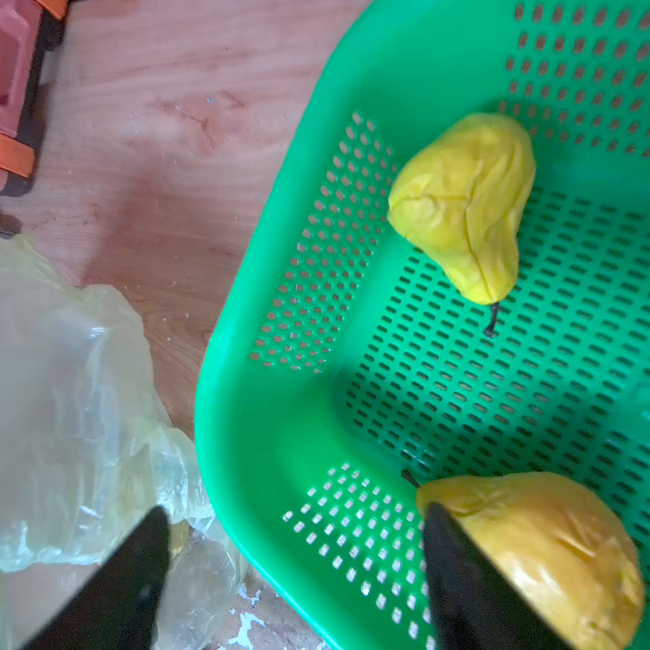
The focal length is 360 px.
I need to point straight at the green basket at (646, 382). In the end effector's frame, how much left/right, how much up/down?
right: 17.3 centimetres and down: 2.1 centimetres
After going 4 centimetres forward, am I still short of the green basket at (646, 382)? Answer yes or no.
yes
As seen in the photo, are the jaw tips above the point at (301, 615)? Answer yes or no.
yes
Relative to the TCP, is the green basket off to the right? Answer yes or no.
yes
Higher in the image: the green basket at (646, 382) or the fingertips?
the green basket at (646, 382)
